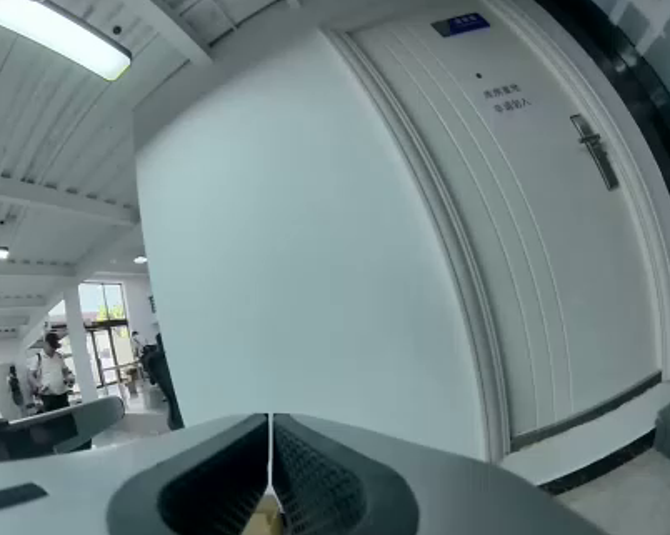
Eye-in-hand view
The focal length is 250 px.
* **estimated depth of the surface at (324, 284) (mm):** 1046
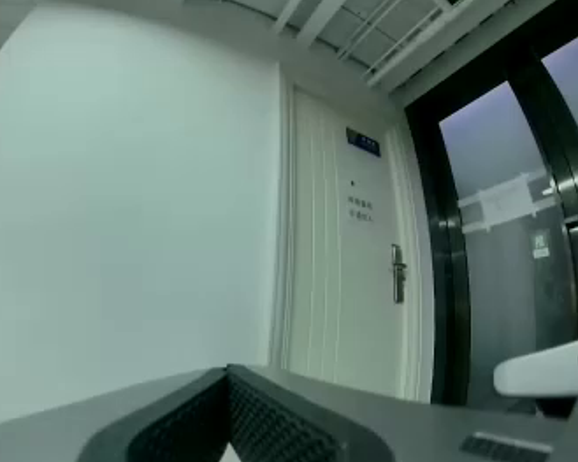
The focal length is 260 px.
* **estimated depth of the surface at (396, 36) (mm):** 1737
